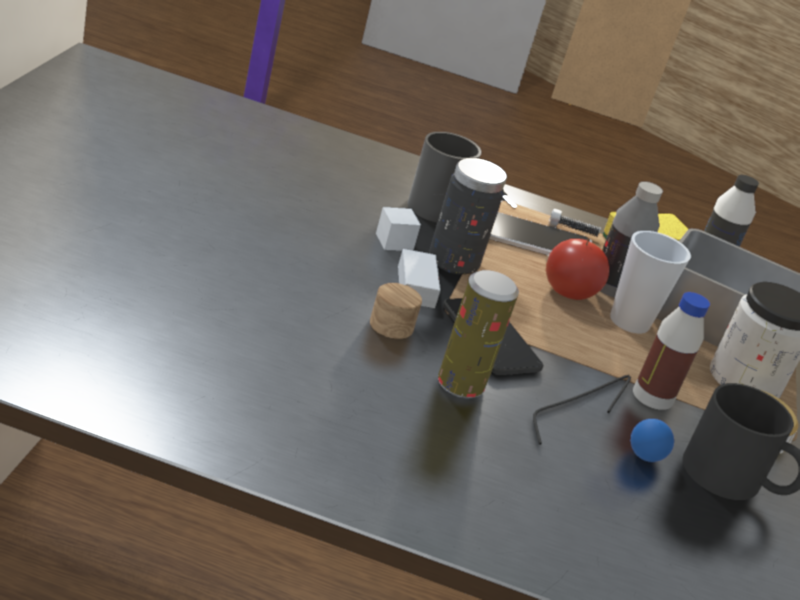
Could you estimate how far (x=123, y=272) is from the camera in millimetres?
1273

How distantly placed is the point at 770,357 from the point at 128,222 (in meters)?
0.762

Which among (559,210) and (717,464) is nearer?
(717,464)

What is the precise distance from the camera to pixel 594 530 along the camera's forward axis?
1.102 metres

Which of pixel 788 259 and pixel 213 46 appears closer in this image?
pixel 788 259

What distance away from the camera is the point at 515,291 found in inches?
46.23

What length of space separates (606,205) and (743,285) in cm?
216.8

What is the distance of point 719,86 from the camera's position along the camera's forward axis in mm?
4098

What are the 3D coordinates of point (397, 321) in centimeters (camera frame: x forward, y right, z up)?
(127.9, -0.3, -2.4)

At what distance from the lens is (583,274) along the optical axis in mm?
1415

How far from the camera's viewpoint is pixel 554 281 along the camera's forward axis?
1.435 metres

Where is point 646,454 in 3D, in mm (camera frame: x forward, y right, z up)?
(1194, 255, -160)

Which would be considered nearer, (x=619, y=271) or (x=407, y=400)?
(x=407, y=400)

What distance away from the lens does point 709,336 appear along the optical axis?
1449mm

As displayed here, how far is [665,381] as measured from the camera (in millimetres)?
1279

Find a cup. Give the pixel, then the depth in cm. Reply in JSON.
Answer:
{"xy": [647, 279], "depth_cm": 138.1}

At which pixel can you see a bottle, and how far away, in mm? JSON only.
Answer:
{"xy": [672, 353], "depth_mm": 1261}

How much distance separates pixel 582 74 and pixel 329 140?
278.5cm

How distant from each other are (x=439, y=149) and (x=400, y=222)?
17.7 cm
